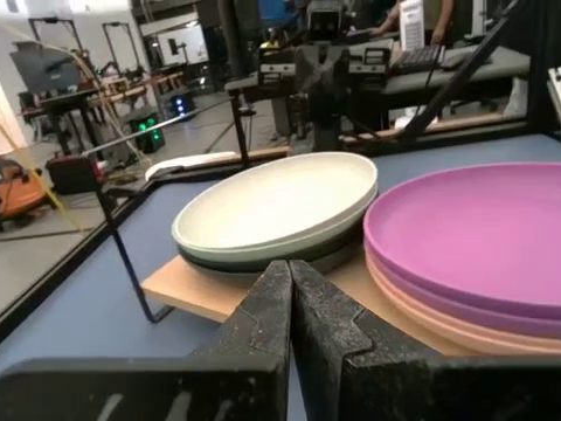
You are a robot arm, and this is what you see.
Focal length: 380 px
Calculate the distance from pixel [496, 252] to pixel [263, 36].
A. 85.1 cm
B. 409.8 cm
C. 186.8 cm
A.
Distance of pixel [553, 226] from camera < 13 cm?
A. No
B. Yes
A.
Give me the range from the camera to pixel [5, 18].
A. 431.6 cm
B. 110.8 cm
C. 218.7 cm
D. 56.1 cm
A.
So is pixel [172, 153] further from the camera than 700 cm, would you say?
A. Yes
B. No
B.
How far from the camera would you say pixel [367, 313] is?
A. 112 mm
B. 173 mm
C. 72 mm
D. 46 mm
C.
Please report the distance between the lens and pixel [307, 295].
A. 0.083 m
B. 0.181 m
A.
